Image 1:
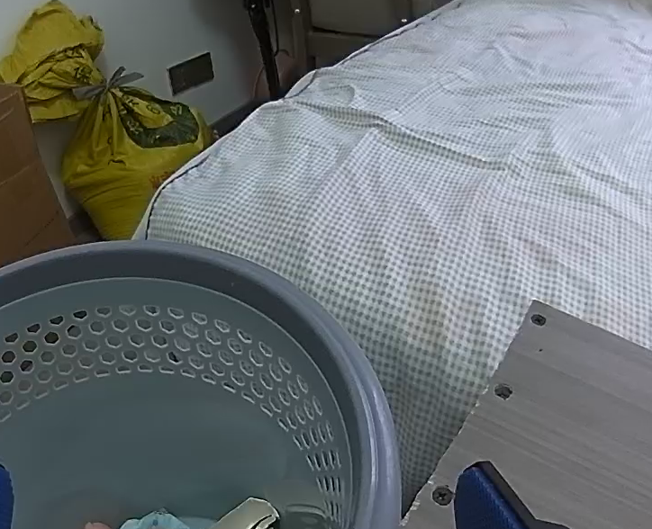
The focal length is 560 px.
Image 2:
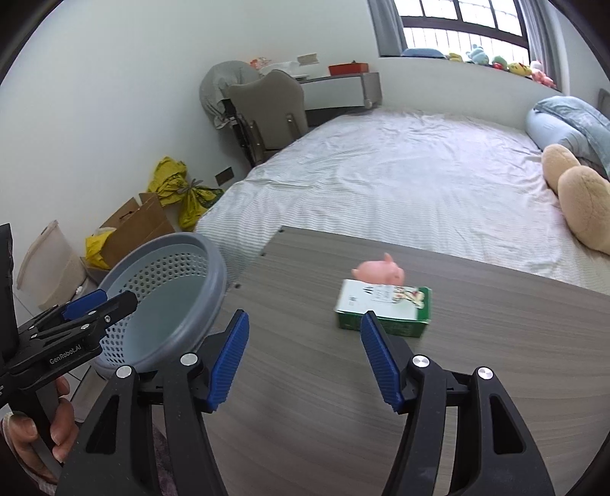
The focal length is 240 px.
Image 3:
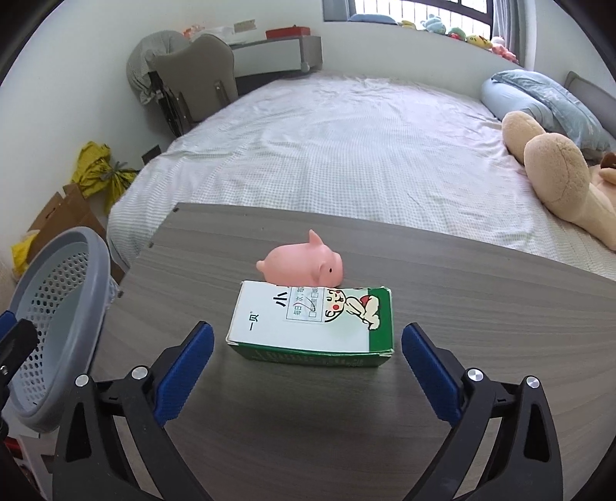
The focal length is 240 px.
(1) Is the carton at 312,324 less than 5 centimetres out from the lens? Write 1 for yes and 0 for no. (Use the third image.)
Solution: 0
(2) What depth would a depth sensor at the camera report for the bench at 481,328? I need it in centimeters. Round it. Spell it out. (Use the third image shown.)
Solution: Twelve centimetres.
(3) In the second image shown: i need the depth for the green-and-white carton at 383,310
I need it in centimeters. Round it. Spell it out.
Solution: Eighteen centimetres.
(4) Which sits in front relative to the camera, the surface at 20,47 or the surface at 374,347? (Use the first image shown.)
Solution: The surface at 374,347.
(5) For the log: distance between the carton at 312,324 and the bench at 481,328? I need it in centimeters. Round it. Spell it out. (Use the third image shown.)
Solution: Twelve centimetres.
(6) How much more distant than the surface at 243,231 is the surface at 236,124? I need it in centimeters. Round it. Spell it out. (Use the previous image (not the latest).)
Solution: Seventy-seven centimetres.
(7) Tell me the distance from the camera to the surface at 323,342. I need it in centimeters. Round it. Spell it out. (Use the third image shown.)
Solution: Ten centimetres.
